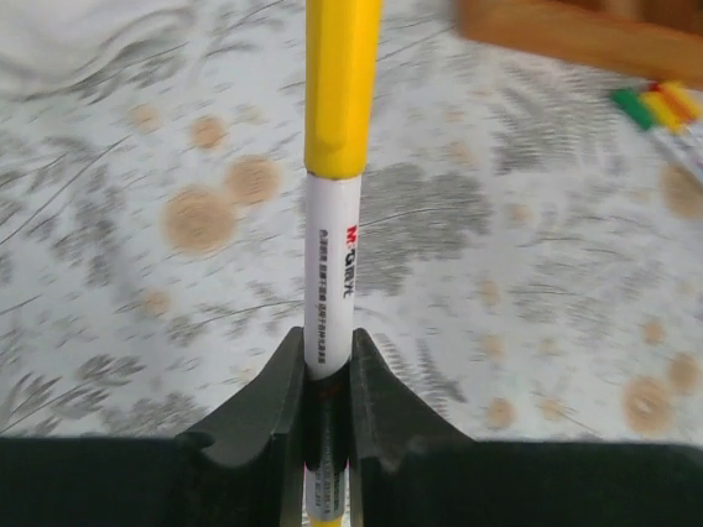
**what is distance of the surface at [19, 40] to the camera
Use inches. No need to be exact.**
That's 10 inches.

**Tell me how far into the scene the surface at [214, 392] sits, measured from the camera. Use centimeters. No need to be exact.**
Looks like 29 centimeters.

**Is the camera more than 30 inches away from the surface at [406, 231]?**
No.

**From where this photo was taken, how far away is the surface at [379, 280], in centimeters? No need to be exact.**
Its depth is about 33 centimeters.

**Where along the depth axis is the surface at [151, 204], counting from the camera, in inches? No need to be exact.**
Somewhere near 12 inches.

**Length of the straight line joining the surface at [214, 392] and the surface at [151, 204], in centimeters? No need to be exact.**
About 11 centimeters, straight-line.

